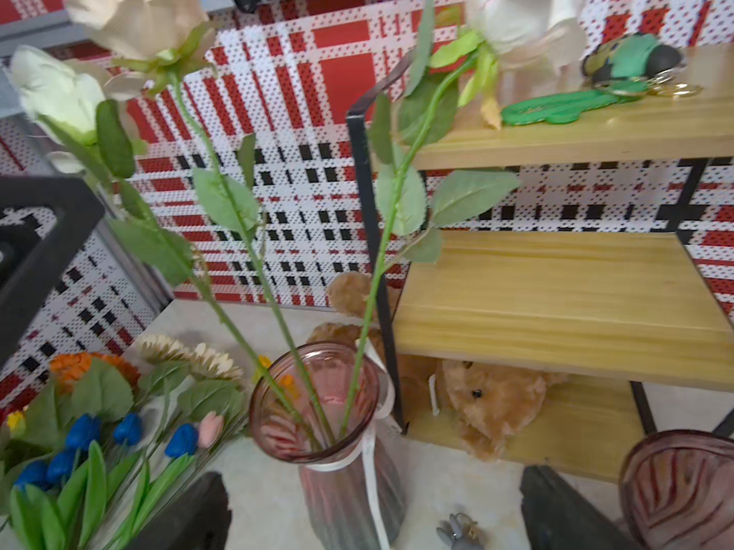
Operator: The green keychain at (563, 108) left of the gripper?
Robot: No.
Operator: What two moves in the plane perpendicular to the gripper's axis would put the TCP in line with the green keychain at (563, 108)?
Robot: Right: 11.6 cm and up: 9.3 cm.
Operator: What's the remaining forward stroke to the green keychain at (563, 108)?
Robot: 17.7 cm.
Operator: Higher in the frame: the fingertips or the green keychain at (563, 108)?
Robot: The green keychain at (563, 108).
